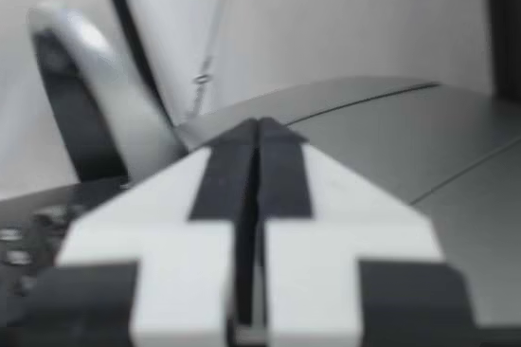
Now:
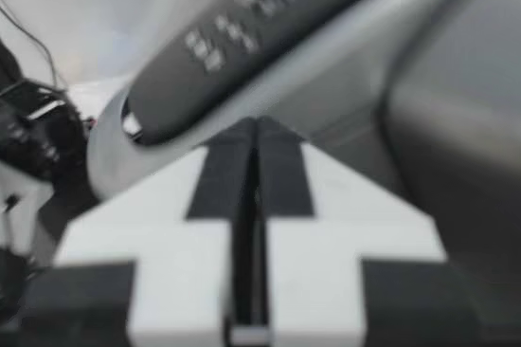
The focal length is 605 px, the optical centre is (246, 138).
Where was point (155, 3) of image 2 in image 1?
[1, 132]
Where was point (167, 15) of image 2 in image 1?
[13, 146]
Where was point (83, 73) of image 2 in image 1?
out of view
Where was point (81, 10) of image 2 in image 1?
out of view
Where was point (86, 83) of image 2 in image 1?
out of view
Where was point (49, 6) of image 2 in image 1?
out of view
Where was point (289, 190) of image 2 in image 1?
on the gripper
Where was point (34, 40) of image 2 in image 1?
out of view
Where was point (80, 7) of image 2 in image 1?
out of view
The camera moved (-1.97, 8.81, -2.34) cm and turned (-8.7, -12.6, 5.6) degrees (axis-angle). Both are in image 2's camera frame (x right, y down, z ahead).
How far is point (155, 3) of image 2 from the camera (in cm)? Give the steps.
Match in image 1: (1, 132)
Lens distortion: small
With the camera's turn undone = (1, 132) rotated by (8.7, 12.6, -5.6) degrees = (140, 59)
Disparity in y = 59 - 3 = 56 px
Pixels from centre = 59 - 138 = -79 px
Depth = (focal length * move down - pixels from centre * move ahead) / disparity = (605 * 8.81 - (-79) * (-2.34)) / 56 = (5330.05 - 184.86) / 56 = 5145.19 / 56 = 91.9 cm
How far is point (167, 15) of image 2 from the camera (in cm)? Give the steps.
Match in image 1: (13, 146)
Lens distortion: small
With the camera's turn undone = (13, 146) rotated by (8.7, 12.6, -5.6) degrees = (152, 71)
Disparity in y = 71 - 15 = 56 px
Pixels from centre = 71 - 138 = -67 px
Depth = (focal length * move down - pixels from centre * move ahead) / disparity = (605 * 8.81 - (-67) * (-2.34)) / 56 = (5330.05 - 156.78) / 56 = 5173.27 / 56 = 92.4 cm
